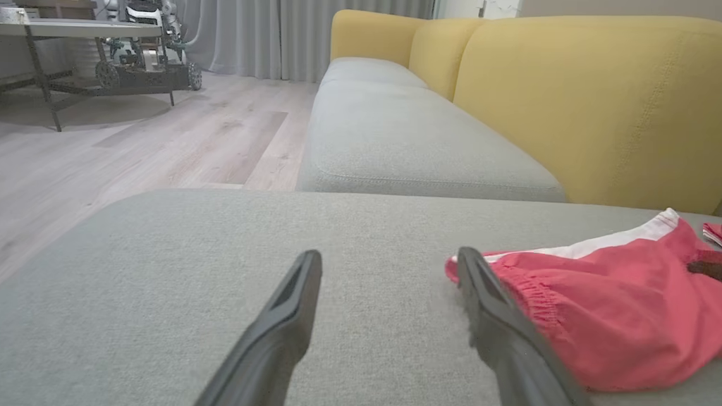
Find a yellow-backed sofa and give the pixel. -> column 606, row 102
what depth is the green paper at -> not visible
